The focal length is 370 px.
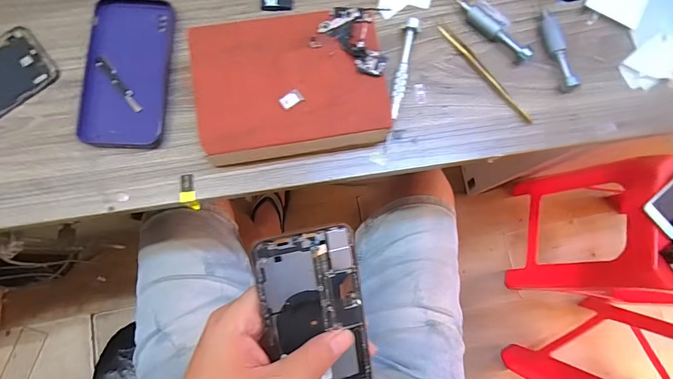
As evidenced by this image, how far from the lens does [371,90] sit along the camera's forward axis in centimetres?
30.9

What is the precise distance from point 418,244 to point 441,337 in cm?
12.2

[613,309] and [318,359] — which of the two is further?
[613,309]

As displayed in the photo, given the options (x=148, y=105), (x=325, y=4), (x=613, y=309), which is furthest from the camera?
(x=613, y=309)

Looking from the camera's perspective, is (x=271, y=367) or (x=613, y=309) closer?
(x=271, y=367)

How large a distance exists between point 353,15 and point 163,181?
222mm

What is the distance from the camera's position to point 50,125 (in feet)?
1.086

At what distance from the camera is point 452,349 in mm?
473

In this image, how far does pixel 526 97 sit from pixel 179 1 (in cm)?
35.2

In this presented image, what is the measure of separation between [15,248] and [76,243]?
10.1 centimetres

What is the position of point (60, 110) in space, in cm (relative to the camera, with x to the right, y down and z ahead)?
(-25.1, -7.2, 33.4)

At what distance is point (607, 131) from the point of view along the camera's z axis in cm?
35.8

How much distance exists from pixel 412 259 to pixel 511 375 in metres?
0.741

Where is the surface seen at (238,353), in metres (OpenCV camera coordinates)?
(-0.062, 0.104, 0.229)

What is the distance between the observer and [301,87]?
1.009 ft

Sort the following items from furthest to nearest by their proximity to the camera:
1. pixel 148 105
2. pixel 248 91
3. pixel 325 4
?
pixel 325 4, pixel 148 105, pixel 248 91

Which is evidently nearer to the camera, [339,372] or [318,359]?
[318,359]

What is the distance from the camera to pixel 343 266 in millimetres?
251

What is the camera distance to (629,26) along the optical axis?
36.9cm

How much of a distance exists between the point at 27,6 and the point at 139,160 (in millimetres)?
189

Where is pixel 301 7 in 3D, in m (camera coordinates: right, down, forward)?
(-0.035, -0.181, 0.368)

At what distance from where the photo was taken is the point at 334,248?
24.7cm

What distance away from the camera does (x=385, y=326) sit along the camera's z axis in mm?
466
